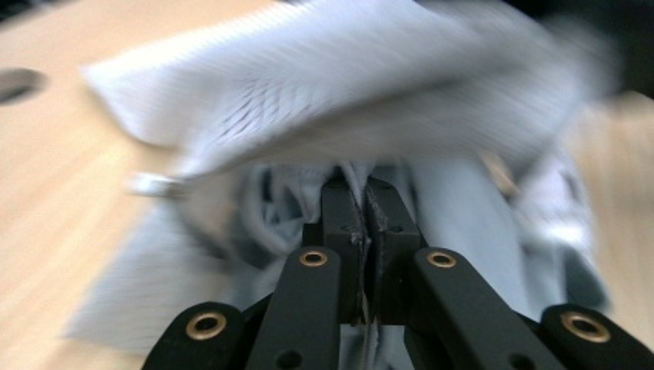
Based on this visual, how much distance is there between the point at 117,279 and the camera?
6.83 inches

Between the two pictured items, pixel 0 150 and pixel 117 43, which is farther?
pixel 117 43

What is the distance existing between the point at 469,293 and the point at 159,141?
0.747 ft

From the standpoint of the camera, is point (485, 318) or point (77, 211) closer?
point (485, 318)

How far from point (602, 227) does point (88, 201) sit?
32.8 cm

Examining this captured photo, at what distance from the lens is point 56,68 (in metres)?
0.282

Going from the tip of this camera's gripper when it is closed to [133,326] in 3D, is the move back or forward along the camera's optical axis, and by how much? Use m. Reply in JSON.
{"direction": "forward", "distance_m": 0.046}

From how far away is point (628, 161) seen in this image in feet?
0.853

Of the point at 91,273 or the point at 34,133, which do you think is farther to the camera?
the point at 34,133

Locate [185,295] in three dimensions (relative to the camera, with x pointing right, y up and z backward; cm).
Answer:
(-7.0, -5.5, -16.6)

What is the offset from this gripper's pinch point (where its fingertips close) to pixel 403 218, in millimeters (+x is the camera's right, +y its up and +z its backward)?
(9, -1, 30)

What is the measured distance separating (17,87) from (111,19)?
117 millimetres

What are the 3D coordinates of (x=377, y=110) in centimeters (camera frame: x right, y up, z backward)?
(1.3, 2.0, -8.7)

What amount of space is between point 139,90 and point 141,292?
0.138 m

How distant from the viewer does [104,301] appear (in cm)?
16.7

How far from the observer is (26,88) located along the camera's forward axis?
26.5 centimetres

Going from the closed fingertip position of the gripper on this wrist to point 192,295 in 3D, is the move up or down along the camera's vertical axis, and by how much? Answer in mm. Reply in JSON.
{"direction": "down", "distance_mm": 47}

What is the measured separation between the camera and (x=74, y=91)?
0.870ft

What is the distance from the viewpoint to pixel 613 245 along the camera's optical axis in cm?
21.0

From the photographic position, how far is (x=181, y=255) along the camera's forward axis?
175 millimetres

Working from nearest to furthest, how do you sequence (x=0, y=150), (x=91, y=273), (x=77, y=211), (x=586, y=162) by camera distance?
(x=91, y=273)
(x=77, y=211)
(x=0, y=150)
(x=586, y=162)

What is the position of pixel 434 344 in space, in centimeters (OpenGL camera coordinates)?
(2.1, -3.1, -6.4)

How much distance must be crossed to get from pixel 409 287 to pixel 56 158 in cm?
25.2

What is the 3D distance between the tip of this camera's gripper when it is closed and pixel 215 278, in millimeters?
95

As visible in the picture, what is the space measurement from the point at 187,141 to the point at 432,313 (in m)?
0.210

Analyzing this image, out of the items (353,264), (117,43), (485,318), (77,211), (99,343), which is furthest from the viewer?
(117,43)

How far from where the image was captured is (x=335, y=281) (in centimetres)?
6.4
